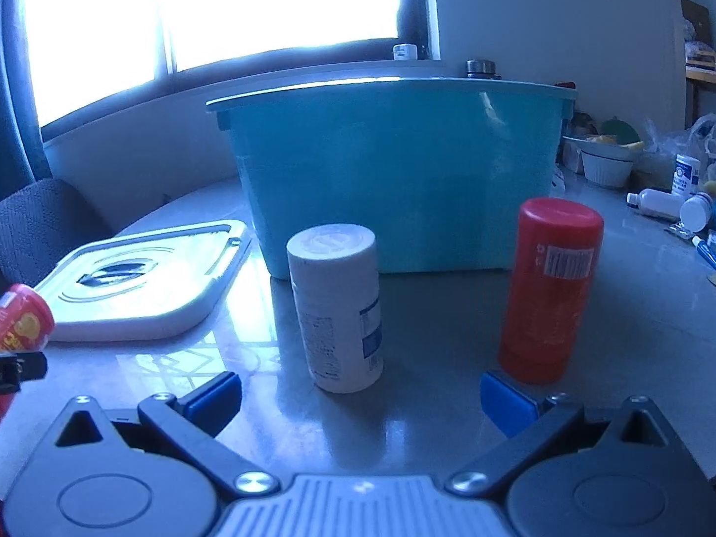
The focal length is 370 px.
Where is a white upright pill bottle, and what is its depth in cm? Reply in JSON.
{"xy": [340, 306], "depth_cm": 18.3}
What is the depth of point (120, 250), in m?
0.424
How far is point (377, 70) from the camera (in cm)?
73.0
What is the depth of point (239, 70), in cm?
83.1
